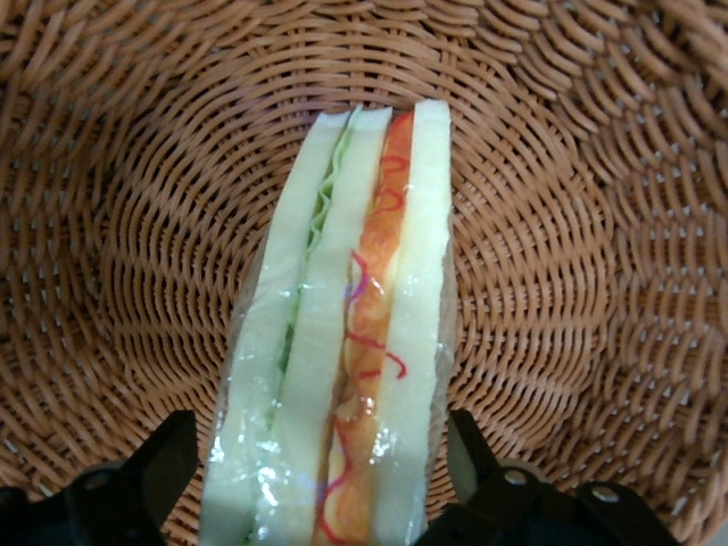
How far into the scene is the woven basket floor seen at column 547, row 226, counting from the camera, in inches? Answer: 6.5 inches.
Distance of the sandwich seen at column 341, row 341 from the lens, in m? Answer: 0.100 meters.
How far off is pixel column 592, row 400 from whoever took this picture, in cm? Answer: 18.3 centimeters.
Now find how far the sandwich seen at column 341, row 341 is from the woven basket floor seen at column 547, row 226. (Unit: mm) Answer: 103 millimeters.
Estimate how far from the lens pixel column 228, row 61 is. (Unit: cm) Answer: 16.0 centimeters.
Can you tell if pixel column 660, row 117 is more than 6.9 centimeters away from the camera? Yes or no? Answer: Yes.
